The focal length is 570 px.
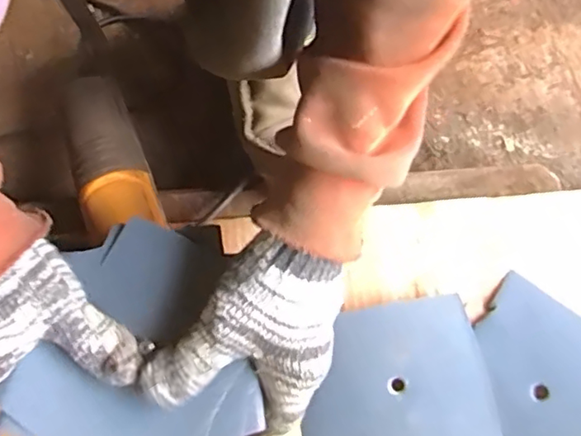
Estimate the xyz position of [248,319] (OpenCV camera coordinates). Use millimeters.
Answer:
(-24, 58, 337)

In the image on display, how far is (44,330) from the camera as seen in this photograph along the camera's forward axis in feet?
1.170

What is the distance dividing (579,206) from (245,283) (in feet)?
1.019

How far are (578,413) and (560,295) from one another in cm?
8.7

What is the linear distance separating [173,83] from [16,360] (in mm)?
318

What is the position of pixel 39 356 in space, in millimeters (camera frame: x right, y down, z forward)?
(-154, 83, 360)

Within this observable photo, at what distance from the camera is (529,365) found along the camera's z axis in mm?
444

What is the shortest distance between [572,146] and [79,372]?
17.93 inches

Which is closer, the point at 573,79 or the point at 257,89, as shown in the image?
the point at 257,89

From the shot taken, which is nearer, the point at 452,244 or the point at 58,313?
the point at 58,313

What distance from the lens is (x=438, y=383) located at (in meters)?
0.436

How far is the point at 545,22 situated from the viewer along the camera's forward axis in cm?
55.9

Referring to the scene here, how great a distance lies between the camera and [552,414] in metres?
0.431

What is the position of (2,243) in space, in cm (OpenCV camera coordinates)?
(-17.4, 1.4, 34.9)

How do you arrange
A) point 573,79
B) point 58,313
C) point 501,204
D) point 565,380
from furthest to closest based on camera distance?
point 573,79
point 501,204
point 565,380
point 58,313

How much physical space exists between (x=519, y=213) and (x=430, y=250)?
85 millimetres

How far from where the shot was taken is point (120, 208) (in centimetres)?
43.4

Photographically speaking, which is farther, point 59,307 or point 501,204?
point 501,204

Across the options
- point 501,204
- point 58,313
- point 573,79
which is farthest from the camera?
point 573,79

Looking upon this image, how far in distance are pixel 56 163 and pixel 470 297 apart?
0.402 meters

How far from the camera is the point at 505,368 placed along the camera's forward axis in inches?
17.60

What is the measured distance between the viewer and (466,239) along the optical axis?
1.555 ft

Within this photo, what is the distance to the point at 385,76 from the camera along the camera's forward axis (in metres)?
0.291
